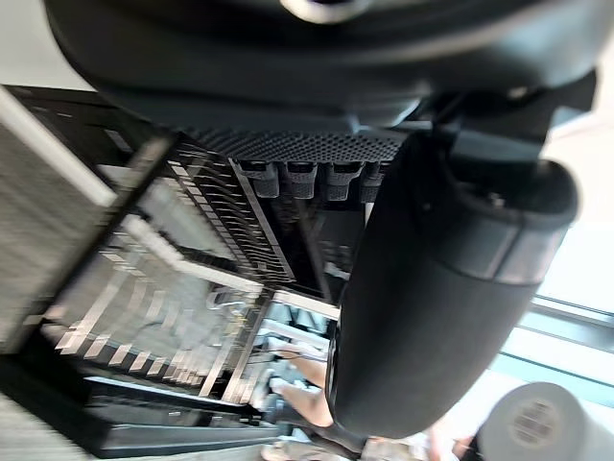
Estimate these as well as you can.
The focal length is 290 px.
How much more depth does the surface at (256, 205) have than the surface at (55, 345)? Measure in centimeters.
24

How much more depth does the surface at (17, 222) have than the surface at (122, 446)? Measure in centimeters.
38

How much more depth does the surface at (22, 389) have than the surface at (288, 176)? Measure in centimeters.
9

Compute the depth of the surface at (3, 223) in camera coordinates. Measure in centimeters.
57

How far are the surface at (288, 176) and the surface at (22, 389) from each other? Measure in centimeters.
28

